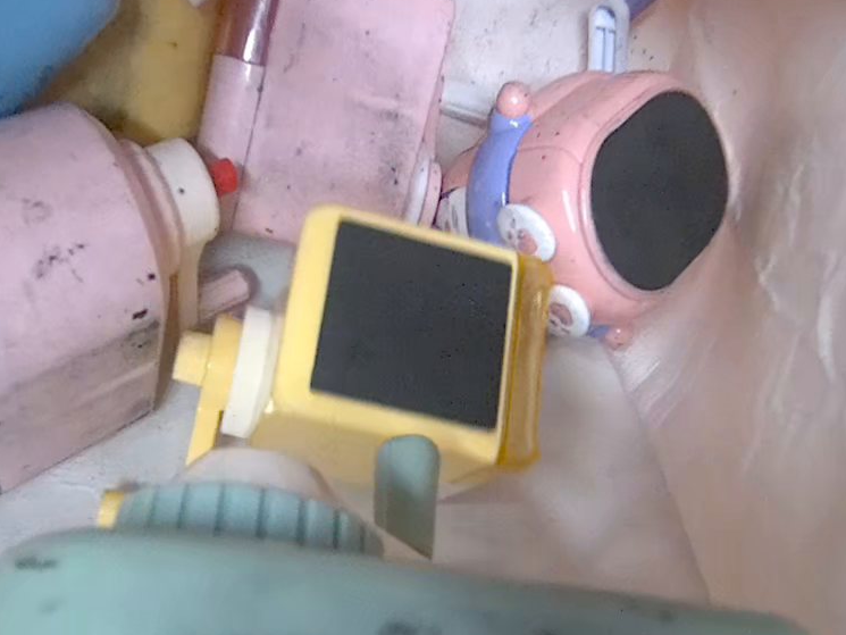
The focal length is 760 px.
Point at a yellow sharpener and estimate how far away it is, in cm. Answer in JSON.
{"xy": [405, 342], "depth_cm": 14.7}
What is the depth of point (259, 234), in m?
0.234
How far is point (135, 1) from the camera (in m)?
0.214
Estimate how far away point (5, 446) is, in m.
0.186
